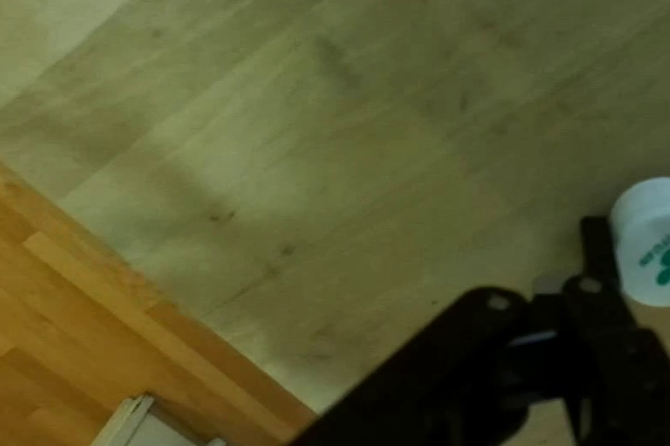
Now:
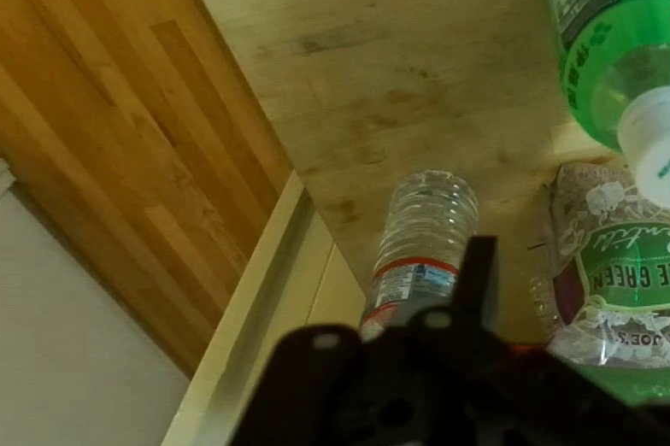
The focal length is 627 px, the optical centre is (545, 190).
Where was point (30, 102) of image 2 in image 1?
[228, 379]
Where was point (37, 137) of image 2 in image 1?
[241, 409]
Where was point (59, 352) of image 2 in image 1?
out of view
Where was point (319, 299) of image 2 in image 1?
out of view
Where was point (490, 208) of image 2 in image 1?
out of view
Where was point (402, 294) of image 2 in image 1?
out of view
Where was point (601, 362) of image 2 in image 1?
out of view
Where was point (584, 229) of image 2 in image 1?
out of view
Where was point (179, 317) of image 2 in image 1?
out of view
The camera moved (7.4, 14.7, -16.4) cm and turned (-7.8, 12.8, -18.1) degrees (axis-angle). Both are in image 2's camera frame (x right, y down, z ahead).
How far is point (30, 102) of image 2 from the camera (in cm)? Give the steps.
Same point in image 1: (228, 379)
Lens distortion: small
With the camera's turn undone = (228, 379) rotated by (7.8, -12.8, 18.1) degrees = (0, 168)
Disparity in y = 168 - 102 = 66 px
Pixels from centre = 168 - 190 = -22 px
Depth = (focal length · move down - pixels from centre · move ahead) / disparity = (627 · 14.7 - (-22) · (-16.4)) / 66 = (9216.9 - 360.8) / 66 = 8856.1 / 66 = 134.2 cm
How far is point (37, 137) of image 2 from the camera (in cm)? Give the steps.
Same point in image 1: (241, 409)
Lens distortion: small
With the camera's turn undone = (241, 409) rotated by (7.8, -12.8, 18.1) degrees = (8, 204)
Disparity in y = 204 - 137 = 67 px
Pixels from centre = 204 - 190 = 14 px
Depth = (focal length · move down - pixels from centre · move ahead) / disparity = (627 · 14.7 - 14 · (-16.4)) / 67 = (9216.9 - (-229.6)) / 67 = 9446.5 / 67 = 141.0 cm
